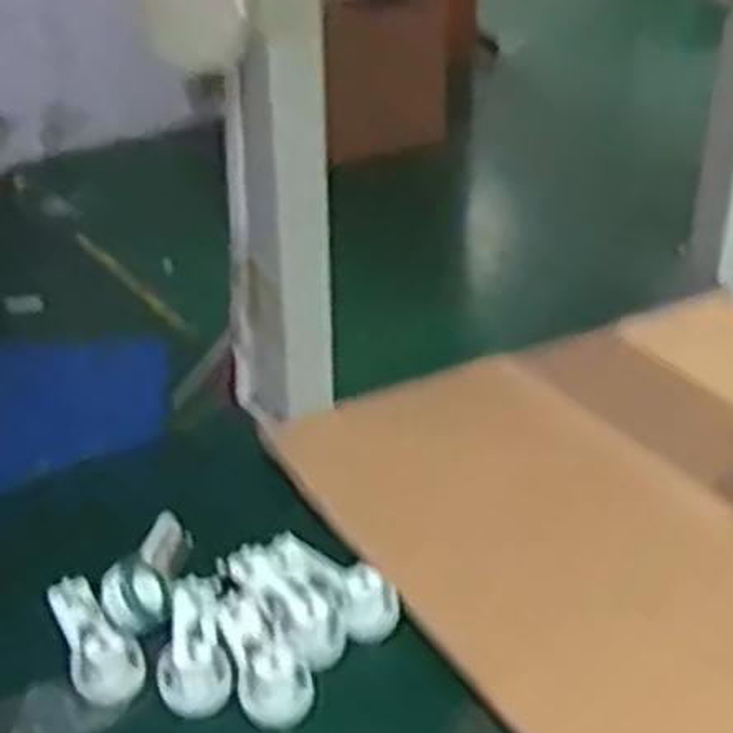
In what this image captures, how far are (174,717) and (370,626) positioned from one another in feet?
0.410

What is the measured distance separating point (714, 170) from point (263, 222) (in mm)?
461

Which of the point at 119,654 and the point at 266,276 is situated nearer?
the point at 119,654

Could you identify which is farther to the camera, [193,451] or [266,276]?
[193,451]

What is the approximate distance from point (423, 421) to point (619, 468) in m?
0.137

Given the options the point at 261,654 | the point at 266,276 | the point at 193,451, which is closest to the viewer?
the point at 261,654

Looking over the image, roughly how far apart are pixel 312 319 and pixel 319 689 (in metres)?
0.288

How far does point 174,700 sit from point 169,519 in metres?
0.150

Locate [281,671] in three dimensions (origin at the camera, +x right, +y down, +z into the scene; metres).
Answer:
(-0.047, 0.167, 0.634)

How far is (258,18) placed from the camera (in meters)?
0.709

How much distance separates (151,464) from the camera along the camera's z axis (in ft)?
3.113

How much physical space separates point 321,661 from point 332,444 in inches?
7.30

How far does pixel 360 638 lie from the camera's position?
26.65 inches

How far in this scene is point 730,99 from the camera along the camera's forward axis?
3.360ft

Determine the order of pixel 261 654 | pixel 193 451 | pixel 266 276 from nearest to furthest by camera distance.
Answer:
1. pixel 261 654
2. pixel 266 276
3. pixel 193 451

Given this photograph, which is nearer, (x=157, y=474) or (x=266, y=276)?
(x=266, y=276)

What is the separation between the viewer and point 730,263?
3.552ft

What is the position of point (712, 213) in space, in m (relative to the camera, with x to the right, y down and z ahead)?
(0.302, -0.132, 1.066)

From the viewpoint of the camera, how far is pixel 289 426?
0.819 metres

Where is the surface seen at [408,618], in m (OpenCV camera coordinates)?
(0.025, 0.148, 0.688)

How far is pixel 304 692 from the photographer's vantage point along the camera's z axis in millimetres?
633

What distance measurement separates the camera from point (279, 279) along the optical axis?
807mm

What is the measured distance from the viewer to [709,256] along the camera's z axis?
108.7 cm
